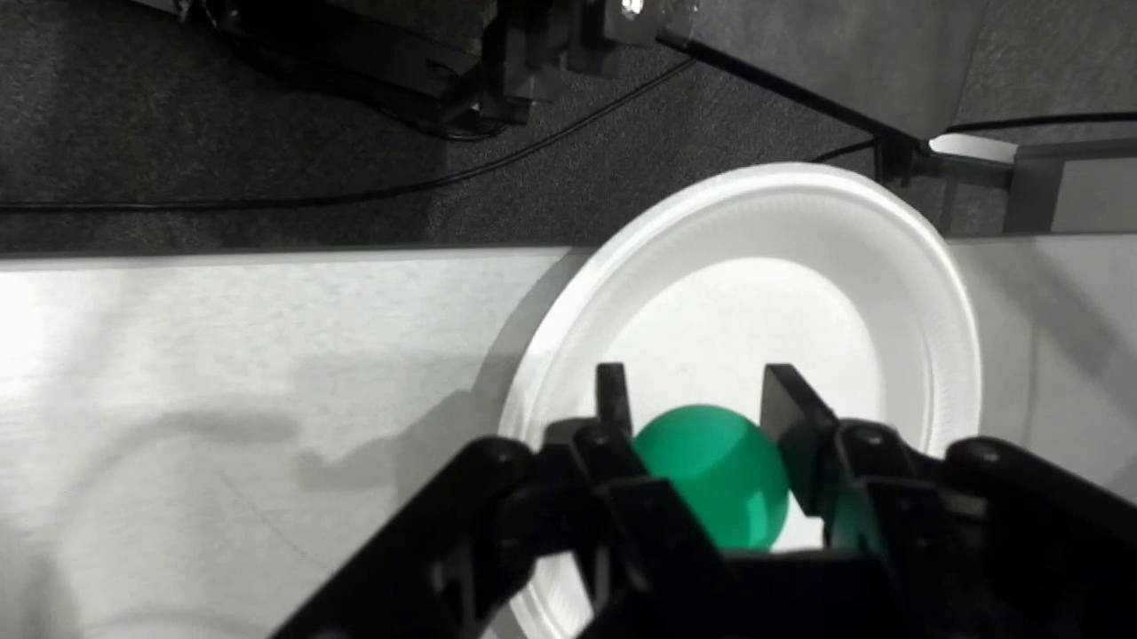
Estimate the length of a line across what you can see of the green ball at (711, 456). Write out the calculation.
Real size ≈ 3.7 cm
Edge pixels: (670, 411), (779, 531)
Size in the image = √((779 - 670)² + (531 - 411)²) = 162 px
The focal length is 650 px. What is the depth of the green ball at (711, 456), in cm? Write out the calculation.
Distance from the camera = focal length × real size / size in the image = 650 × 3.7 / 162 = 14.8 cm
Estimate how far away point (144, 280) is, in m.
0.190
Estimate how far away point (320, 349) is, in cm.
21.2
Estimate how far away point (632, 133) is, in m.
1.090
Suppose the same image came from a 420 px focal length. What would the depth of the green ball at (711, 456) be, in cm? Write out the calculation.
Distance from the camera = focal length × real size / size in the image = 420 × 3.7 / 162 = 9.6 cm
